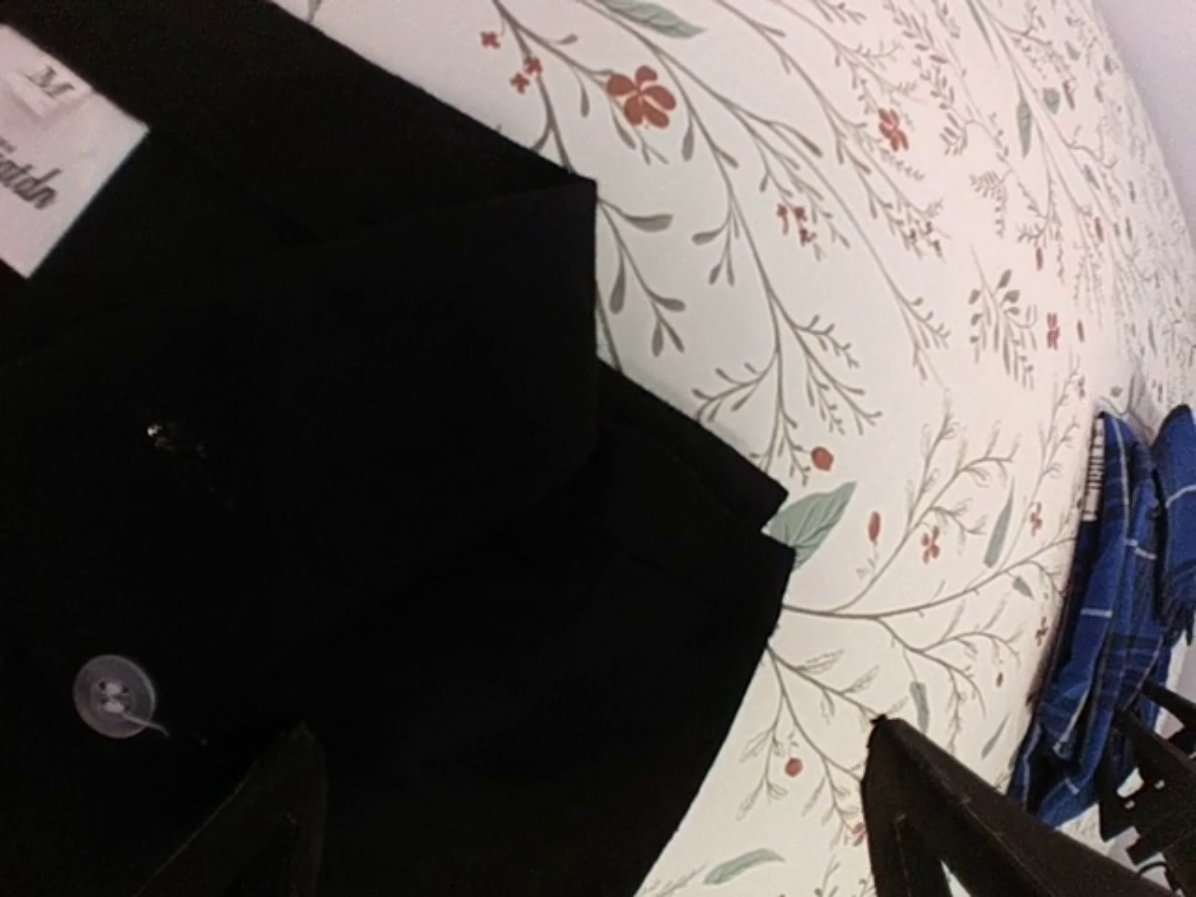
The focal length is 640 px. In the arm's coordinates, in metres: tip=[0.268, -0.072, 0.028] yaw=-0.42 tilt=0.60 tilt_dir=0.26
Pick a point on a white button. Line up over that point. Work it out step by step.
White button: at (114, 690)
Going straight down, the gripper lands at: (537, 704)
Gap right in the image ≈ -0.074 m
Gap up in the image ≈ 0.015 m
Image right, in the arm's axes = (cos(yaw), sin(yaw)) = (cos(-0.42), sin(-0.42)) = (0.913, -0.408)
Image up, in the arm's axes = (-sin(yaw), cos(yaw)) = (0.408, 0.913)
Move = gap right × image right + gap up × image up = -0.074 × (0.913, -0.408) + 0.015 × (0.408, 0.913) = (-0.061, 0.044) m
Goal = tip + move = (0.268, -0.072) + (-0.061, 0.044) = (0.207, -0.028) m
Distance to move = √((-0.061)² + 0.044²) = 0.075 m
Lined up to begin with (within 0.02 m)? 0.075 ≥ 0.02, so no
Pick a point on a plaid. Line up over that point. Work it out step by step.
Plaid: at (1131, 593)
Going straight down, the gripper lands at: (537, 704)
Gap right in the image ≈ 0.285 m
Gap up in the image ≈ -0.032 m (measured in the arm's xy plane; from this camera angle, the point appears above the landing spot)
Image right, in the arm's axes = (cos(yaw), sin(yaw)) = (cos(-0.42), sin(-0.42)) = (0.913, -0.408)
Image up, in the arm's axes = (-sin(yaw), cos(yaw)) = (0.408, 0.913)
Move = gap right × image right + gap up × image up = 0.285 × (0.913, -0.408) + (-0.032) × (0.408, 0.913) = (0.247, -0.145) m
Goal = tip + move = (0.268, -0.072) + (0.247, -0.145) = (0.515, -0.217) m
Distance to move = √(0.247² + (-0.145)²) = 0.286 m
Lined up to begin with (within 0.02 m)? 0.286 ≥ 0.02, so no
